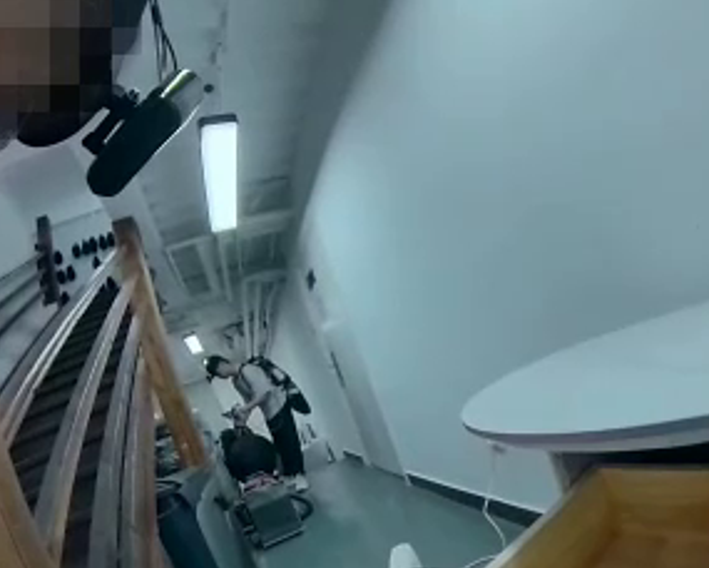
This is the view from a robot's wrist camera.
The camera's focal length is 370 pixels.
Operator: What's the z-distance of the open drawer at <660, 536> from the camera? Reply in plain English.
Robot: From where the picture was taken, the open drawer at <660, 536> is about 287 mm away.
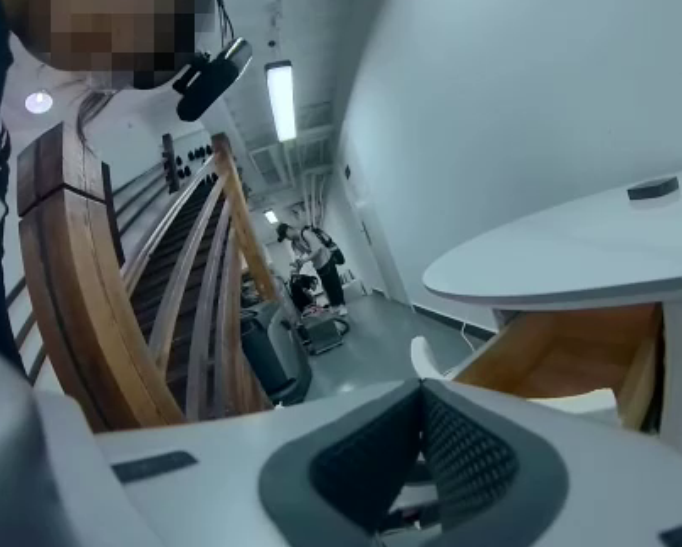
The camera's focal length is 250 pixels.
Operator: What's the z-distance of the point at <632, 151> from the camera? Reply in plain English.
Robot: From where the picture was taken, the point at <632, 151> is about 328 mm away.
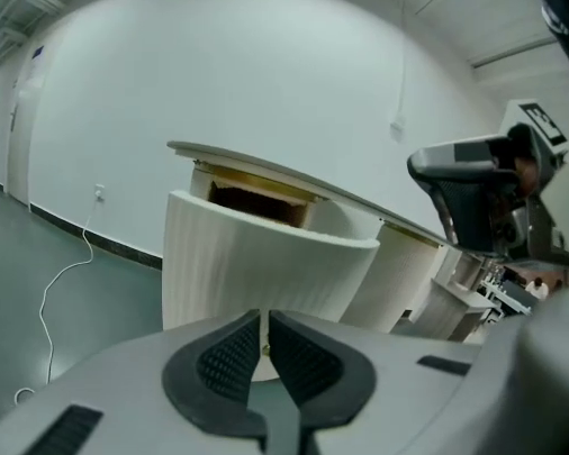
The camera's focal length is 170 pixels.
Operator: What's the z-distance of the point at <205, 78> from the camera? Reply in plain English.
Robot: From where the picture was taken, the point at <205, 78> is about 701 mm away.
